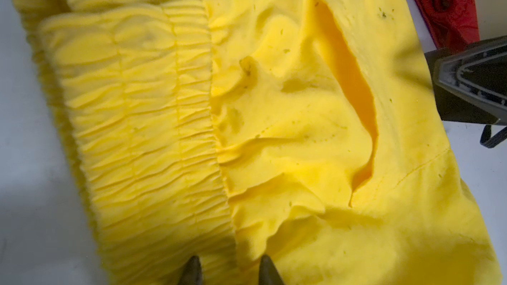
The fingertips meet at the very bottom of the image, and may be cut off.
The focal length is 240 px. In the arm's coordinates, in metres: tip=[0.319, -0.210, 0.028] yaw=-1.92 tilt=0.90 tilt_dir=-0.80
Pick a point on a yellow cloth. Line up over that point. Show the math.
Yellow cloth: at (230, 60)
Going straight down, the gripper lands at: (225, 268)
Offset right in the image ≈ -0.001 m
Offset up in the image ≈ 0.084 m
Image right, in the arm's axes = (cos(yaw), sin(yaw)) = (cos(-1.92), sin(-1.92)) = (-0.342, -0.940)
Image up, in the arm's axes = (-sin(yaw), cos(yaw)) = (0.940, -0.342)
Move = offset right * image right + offset up * image up = -0.001 * (-0.342, -0.940) + 0.084 * (0.940, -0.342) = (0.079, -0.028) m
Goal = tip + move = (0.319, -0.210) + (0.079, -0.028) = (0.398, -0.238) m
Length of the move = sqrt(0.079^2 + (-0.028)^2) = 0.084 m
Already lined up (within 0.02 m)? 0.084 >= 0.02, so no
